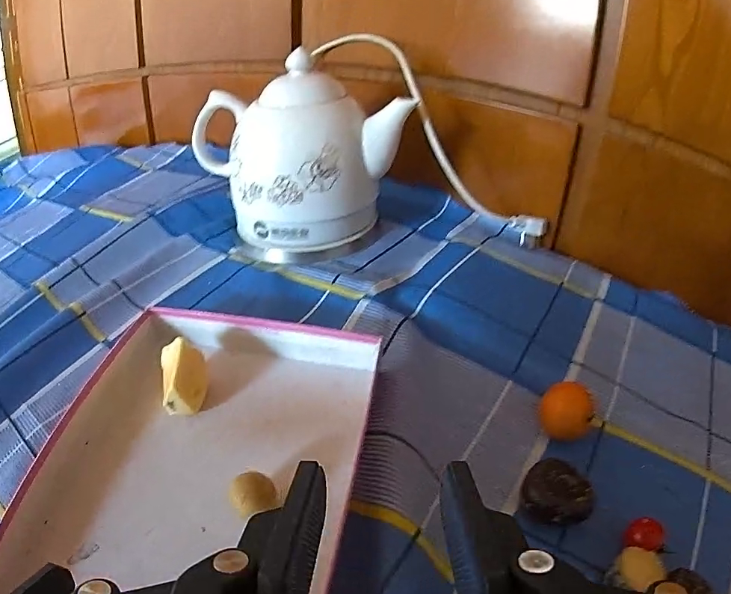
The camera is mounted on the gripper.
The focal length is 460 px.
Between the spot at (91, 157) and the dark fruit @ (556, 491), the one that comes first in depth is the dark fruit @ (556, 491).
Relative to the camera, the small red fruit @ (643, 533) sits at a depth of 20.2 centimeters.
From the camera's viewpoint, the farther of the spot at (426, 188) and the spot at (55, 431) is the spot at (426, 188).
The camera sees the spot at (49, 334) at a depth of 32.8 centimeters.
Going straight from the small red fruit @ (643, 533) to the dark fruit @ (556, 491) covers 6.3 centimeters.
